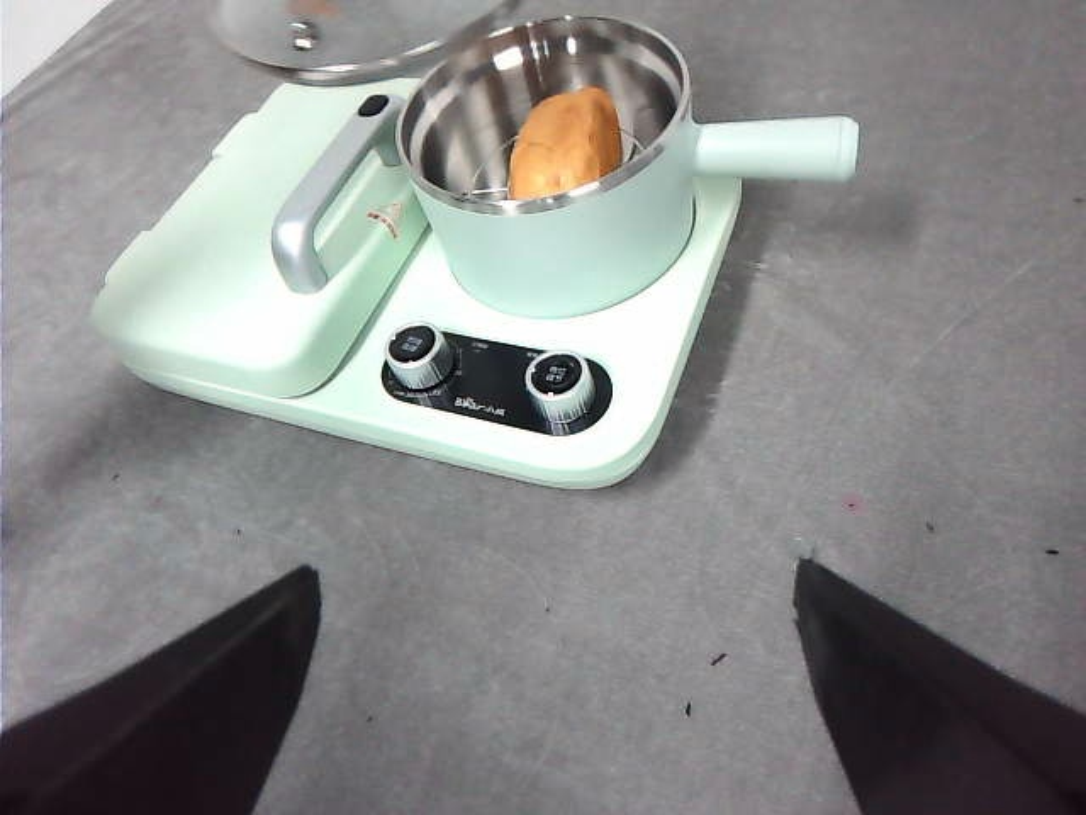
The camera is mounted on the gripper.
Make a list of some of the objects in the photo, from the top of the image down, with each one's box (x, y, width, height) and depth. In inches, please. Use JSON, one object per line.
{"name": "mint green electric cooker", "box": [93, 0, 764, 487], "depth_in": 17.5}
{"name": "mint green pot", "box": [395, 17, 464, 301], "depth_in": 15.2}
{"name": "orange bread", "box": [509, 87, 112, 112], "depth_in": 15.2}

